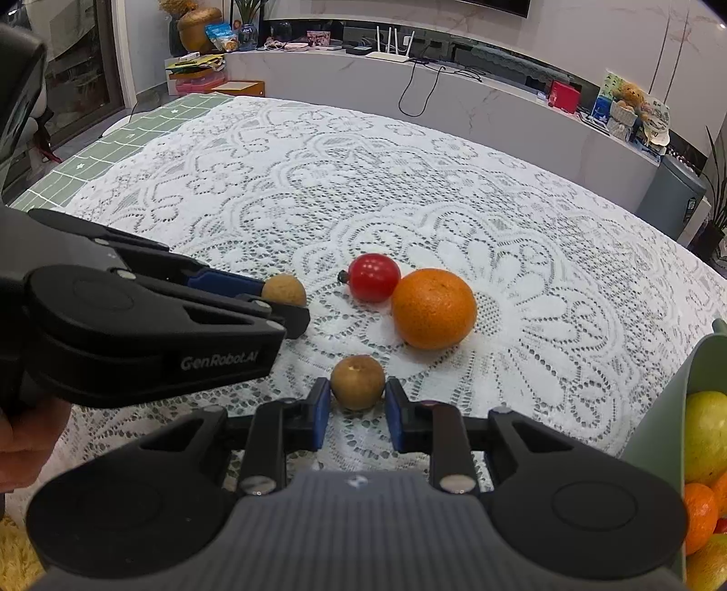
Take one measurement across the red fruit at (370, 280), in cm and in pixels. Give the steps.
Actual size ≈ 3.2 cm
Edge pixels: (353, 297), (392, 259)
Size in the image = √((392 - 353)² + (297 - 259)²) = 54 px
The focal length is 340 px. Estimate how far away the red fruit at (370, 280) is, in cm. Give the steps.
Depth = focal length × actual size / size in the image = 340 × 3.2 / 54 = 20.1 cm
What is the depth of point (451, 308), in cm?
17.1
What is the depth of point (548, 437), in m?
0.07
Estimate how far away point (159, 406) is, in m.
0.16
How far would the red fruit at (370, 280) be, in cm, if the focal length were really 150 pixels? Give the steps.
Depth = focal length × actual size / size in the image = 150 × 3.2 / 54 = 8.9 cm
